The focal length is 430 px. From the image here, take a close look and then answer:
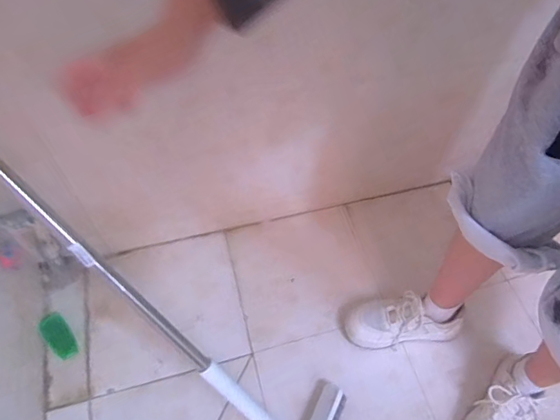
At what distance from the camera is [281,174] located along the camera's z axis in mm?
899

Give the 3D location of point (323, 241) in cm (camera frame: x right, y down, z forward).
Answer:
(10.1, 7.3, 99.5)

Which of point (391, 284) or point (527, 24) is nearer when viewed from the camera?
point (527, 24)

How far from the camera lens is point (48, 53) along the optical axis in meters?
0.57

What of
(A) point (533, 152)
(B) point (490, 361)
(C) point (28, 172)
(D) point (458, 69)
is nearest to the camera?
(A) point (533, 152)

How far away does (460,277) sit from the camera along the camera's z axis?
76.2cm

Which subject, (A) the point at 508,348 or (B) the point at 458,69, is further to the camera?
(A) the point at 508,348

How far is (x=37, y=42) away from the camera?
0.56 meters

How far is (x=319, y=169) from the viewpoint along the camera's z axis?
36.16 inches

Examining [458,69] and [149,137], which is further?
[458,69]

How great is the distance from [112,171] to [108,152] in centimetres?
4.4

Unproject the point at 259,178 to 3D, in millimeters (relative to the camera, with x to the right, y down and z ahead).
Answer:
(-41, -64, 890)

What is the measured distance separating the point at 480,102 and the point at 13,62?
82.5 centimetres

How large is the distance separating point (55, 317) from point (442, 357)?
2.545 feet

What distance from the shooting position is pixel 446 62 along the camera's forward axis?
76.4 cm

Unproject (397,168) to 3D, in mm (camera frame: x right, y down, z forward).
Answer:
(281, -99, 1005)

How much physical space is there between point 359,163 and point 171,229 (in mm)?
434

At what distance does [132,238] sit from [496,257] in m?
0.69

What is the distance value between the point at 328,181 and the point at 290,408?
47.0 centimetres

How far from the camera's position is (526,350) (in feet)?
2.91

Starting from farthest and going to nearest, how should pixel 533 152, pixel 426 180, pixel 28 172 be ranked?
pixel 426 180 → pixel 28 172 → pixel 533 152

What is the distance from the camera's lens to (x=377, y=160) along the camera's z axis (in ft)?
3.15

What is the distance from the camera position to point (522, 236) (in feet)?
1.96
